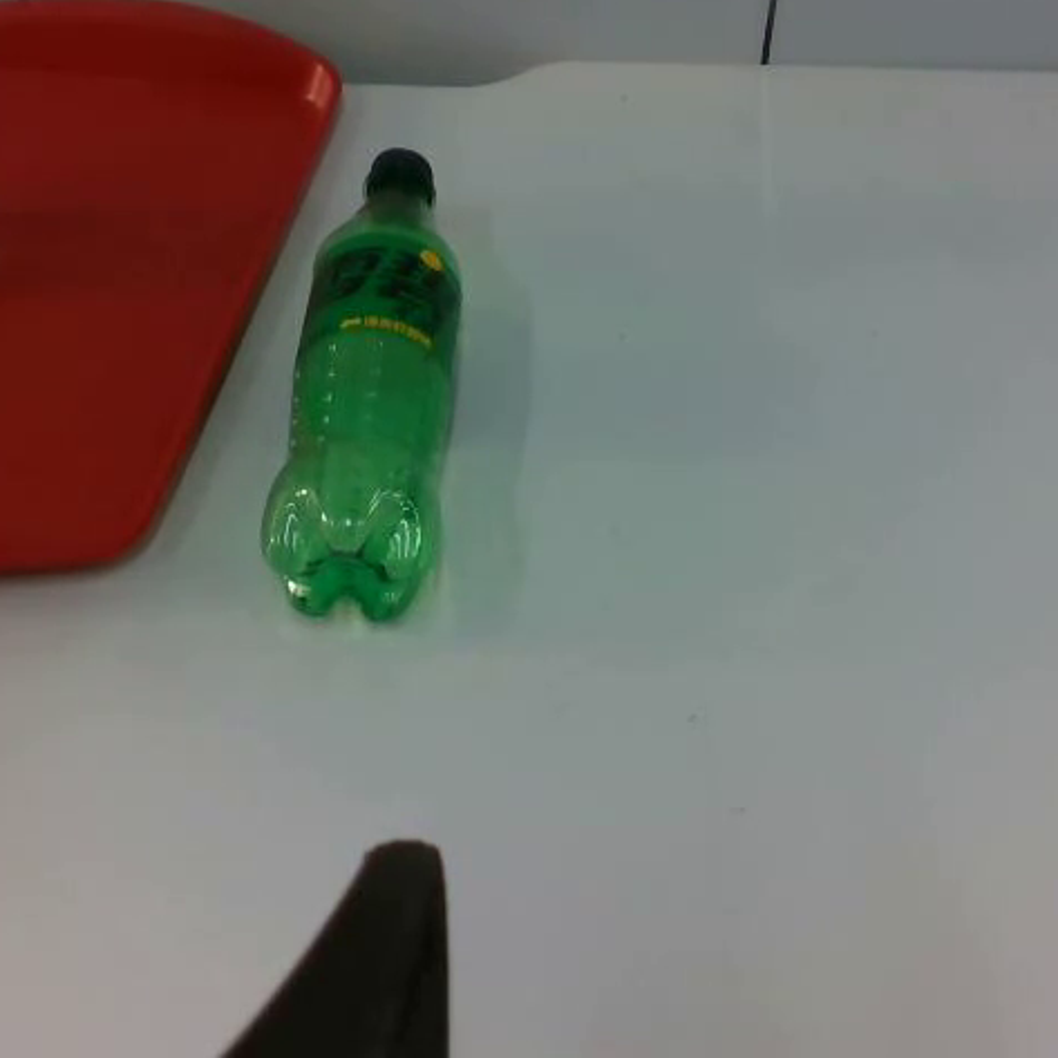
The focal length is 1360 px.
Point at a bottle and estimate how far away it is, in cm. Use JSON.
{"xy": [352, 515], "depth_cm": 46.1}
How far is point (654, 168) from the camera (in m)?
0.669
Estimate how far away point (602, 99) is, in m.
0.709
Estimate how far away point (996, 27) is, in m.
0.696
